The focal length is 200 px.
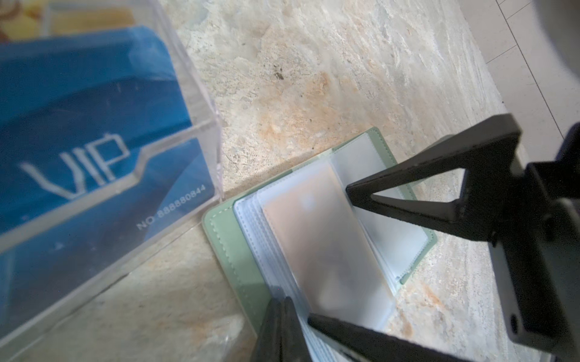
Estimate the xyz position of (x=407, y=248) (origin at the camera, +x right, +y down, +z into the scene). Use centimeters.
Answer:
(9.8, 4.0, 15.5)

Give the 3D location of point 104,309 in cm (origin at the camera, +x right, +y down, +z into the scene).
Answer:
(-6.3, 4.0, 7.3)

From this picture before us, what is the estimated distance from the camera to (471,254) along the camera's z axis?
0.699 ft

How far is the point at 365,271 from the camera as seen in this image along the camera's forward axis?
0.400 feet

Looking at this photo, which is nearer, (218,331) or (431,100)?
(218,331)

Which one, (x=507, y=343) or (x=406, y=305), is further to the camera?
(x=507, y=343)

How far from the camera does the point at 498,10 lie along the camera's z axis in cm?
47.4

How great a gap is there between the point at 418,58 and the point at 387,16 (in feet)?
0.219

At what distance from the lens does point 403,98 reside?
0.225m

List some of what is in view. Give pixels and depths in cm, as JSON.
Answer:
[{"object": "yellowish card", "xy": [91, 19], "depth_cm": 4.9}]

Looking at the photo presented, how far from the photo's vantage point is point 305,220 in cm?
11.0

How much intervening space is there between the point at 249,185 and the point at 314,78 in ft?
0.341

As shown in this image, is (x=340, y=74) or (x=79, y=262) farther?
(x=340, y=74)

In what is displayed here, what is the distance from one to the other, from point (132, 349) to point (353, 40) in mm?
269

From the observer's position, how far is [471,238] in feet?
0.383

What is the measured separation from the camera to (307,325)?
0.316 feet

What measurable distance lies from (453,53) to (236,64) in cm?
43.6

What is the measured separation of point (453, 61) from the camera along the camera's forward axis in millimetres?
349
